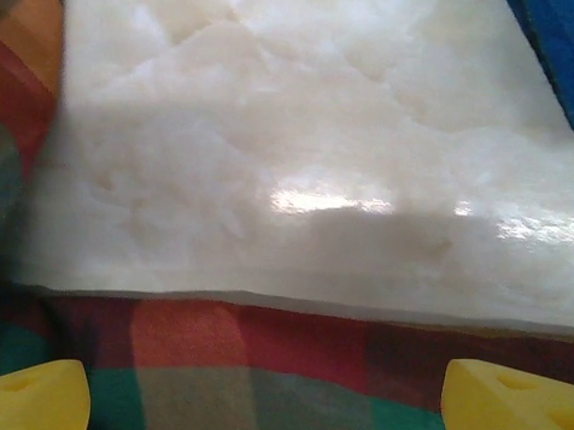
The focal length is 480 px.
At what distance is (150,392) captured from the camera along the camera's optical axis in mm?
206

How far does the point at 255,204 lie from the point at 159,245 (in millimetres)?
52

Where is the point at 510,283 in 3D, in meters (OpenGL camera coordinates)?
(0.085, -0.026, -0.185)

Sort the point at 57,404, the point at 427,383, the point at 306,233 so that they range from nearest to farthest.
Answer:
the point at 57,404 → the point at 427,383 → the point at 306,233

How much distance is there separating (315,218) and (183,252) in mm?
64

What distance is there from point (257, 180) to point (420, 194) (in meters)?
0.068

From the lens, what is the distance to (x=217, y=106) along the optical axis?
0.207 m

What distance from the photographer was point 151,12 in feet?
0.688

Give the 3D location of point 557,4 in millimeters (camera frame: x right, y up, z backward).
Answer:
(71, 56, -126)

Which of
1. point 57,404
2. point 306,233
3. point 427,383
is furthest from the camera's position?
point 306,233

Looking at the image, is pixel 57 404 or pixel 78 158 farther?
pixel 78 158

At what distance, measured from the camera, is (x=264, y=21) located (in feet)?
0.647

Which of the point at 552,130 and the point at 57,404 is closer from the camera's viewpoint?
the point at 57,404

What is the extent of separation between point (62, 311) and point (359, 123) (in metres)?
0.166

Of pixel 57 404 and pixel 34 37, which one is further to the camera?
pixel 34 37

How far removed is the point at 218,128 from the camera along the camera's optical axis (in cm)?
20.8

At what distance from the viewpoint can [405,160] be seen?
18.9cm

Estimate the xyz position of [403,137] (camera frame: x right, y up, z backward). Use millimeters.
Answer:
(46, 31, -189)

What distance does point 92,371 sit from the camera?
211 mm

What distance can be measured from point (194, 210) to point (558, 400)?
16.6 cm

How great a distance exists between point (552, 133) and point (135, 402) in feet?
0.661

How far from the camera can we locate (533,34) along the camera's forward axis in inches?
5.66

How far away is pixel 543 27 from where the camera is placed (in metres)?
0.135
